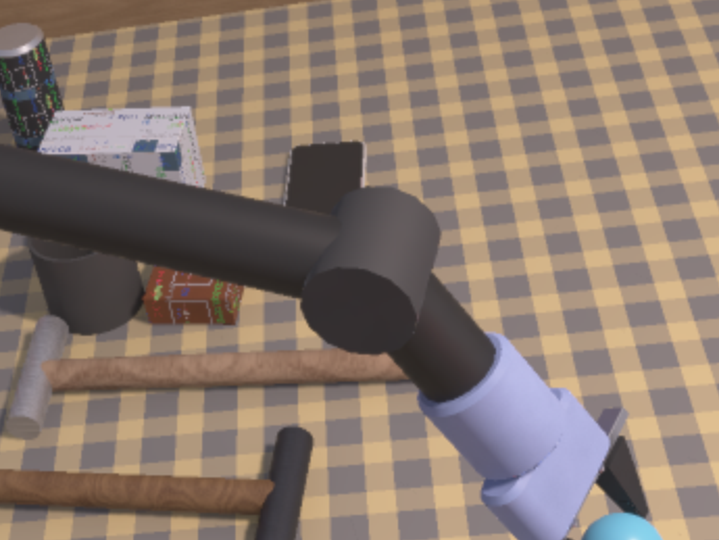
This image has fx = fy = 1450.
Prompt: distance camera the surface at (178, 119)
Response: Approximately 123.3 cm.

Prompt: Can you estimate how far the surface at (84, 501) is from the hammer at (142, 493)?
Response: Approximately 4.4 cm.

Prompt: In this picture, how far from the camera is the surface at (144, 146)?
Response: Approximately 120.8 cm.

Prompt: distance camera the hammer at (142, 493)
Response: Approximately 99.4 cm.

